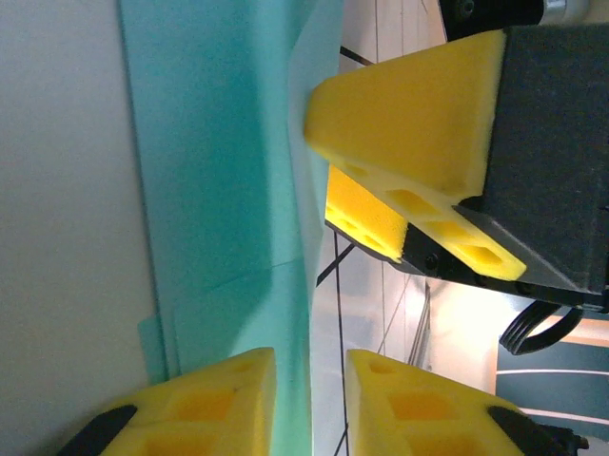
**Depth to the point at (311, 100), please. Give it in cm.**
Roughly 8.5cm from the viewpoint.

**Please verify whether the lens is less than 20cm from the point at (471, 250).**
Yes.

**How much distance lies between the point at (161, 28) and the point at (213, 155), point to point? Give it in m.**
Close to 0.029m.

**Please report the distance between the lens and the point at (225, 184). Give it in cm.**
Roughly 9.8cm.

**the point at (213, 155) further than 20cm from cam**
No.

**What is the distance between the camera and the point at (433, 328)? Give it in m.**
Estimated at 0.664m.

